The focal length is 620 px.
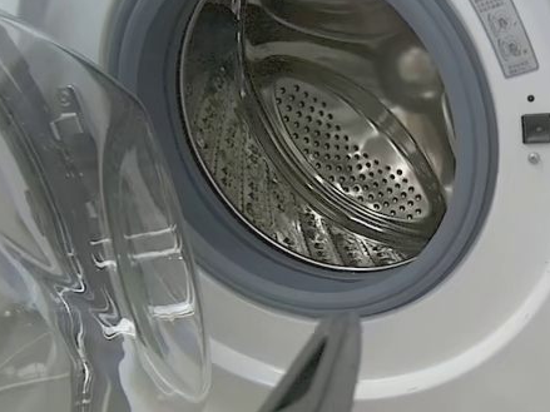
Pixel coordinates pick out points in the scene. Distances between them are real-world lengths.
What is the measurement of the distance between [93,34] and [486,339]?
41.3 cm

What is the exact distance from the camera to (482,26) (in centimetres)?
42.7

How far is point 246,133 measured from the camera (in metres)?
0.94

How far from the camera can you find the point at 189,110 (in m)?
0.68

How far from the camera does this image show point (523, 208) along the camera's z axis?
0.46m

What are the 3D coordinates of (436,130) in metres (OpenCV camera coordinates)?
(0.215, -0.107, 0.840)

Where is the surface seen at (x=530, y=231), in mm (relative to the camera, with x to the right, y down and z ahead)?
(195, 15, 456)

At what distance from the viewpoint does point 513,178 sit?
0.45 metres

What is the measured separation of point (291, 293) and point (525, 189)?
247mm

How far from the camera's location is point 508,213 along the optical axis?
46.3 centimetres

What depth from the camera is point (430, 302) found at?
1.724 ft

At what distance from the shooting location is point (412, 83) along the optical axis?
85.1 centimetres

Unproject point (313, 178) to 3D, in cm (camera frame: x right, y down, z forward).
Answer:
(5.8, -4.2, 96.8)

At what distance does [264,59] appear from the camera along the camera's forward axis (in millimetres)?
946
